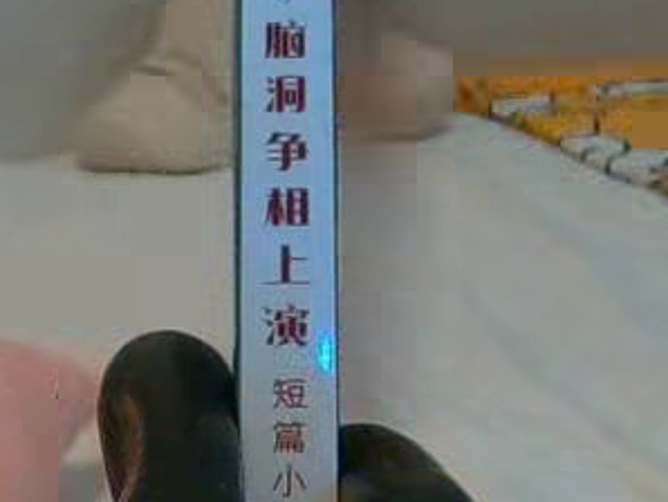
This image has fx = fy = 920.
measured distance the thin book seen at [290, 162] to the spot at [541, 198]: 876 mm.
Distance (the spot at [108, 131], the spot at [646, 404]): 724 mm.
dist the spot at [281, 1] to the spot at [657, 140]: 1083 mm.
range the spot at [261, 265] to the spot at [518, 263]: 718 mm.
how much farther the spot at [108, 131] is than the spot at [261, 265]: 997 mm.
depth to the thin book seen at [290, 162]: 87 mm.
